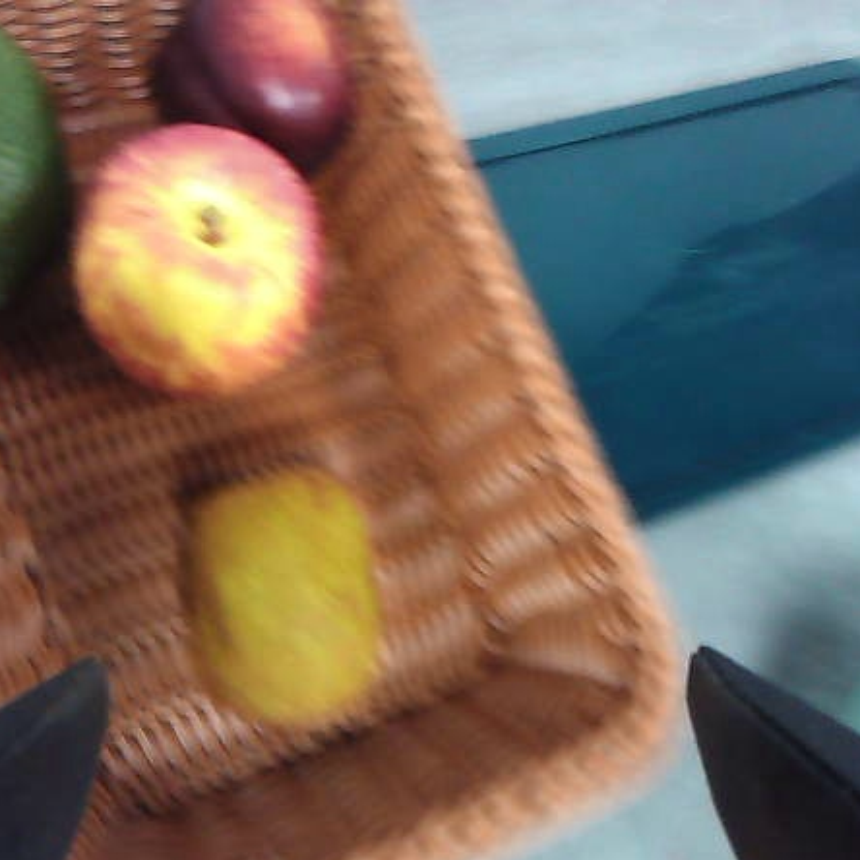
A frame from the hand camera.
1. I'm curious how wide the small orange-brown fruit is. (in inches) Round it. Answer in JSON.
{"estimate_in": 2}
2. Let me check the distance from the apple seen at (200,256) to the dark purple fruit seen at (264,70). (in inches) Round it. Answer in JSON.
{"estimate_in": 3}
